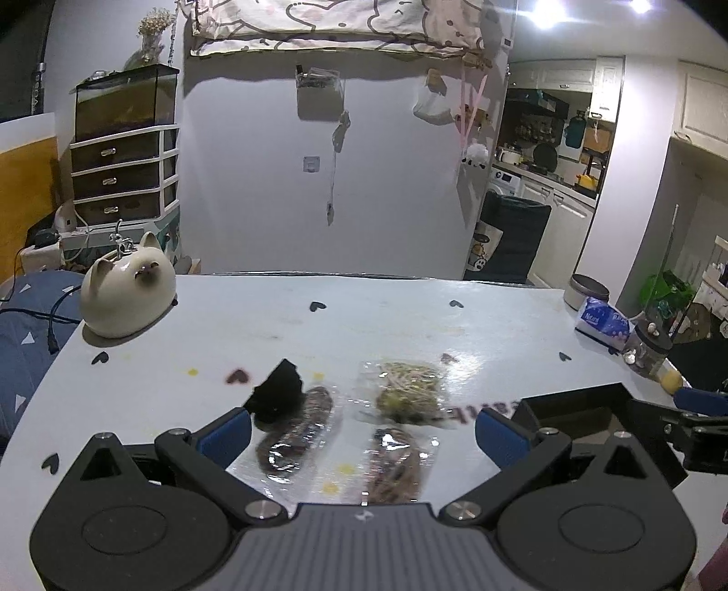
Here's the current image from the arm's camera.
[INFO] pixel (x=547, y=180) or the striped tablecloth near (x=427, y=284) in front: Not in the image.
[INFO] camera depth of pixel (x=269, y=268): 48.4 inches.
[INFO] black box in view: True.
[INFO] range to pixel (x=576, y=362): 20.2 inches.
